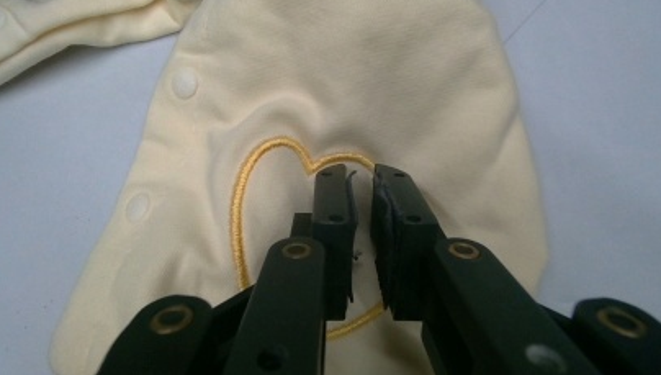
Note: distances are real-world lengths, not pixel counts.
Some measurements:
line length the spot at pixel (116, 176) to the spot at pixel (72, 233) - 2.6 cm
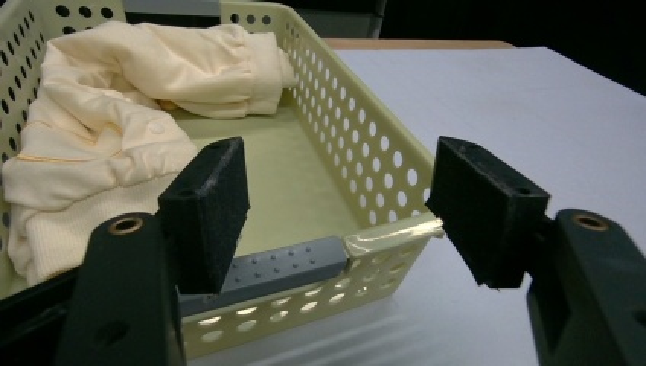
line length the spot at pixel (436, 57) to the spot at pixel (227, 205) - 53.2 cm
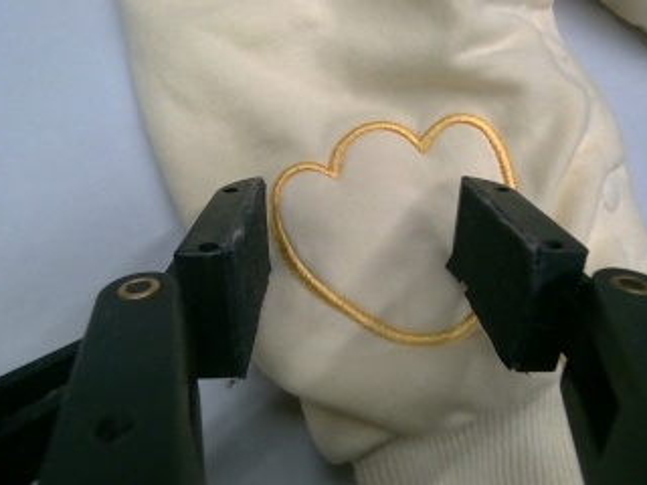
line length the spot at pixel (629, 445) to the spot at pixel (615, 73) - 15.1 cm
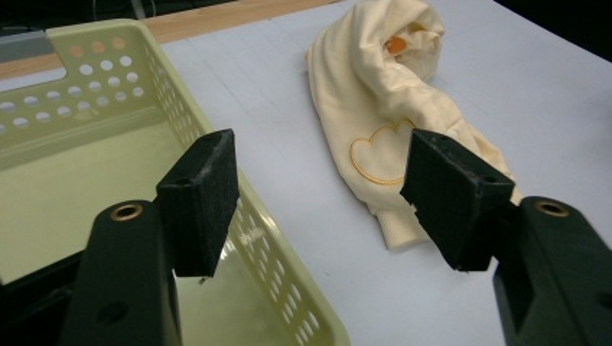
line length the spot at pixel (300, 74) to the spot at pixel (306, 123) - 8.1 cm
